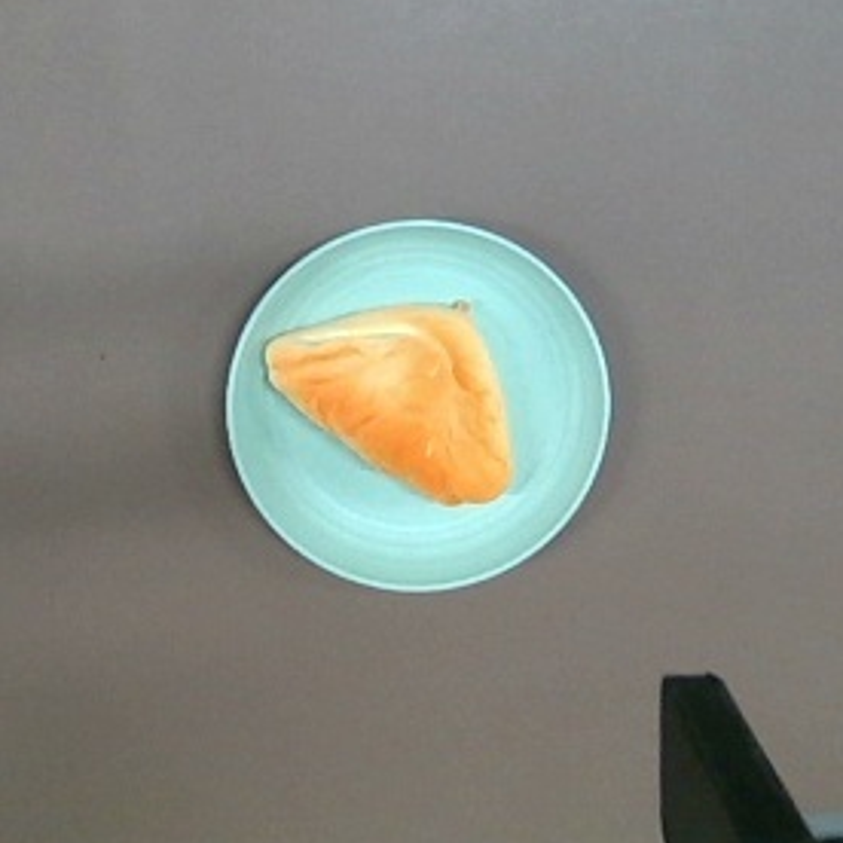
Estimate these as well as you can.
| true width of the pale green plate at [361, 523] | 20.1 cm |
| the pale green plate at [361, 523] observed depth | 63.4 cm |
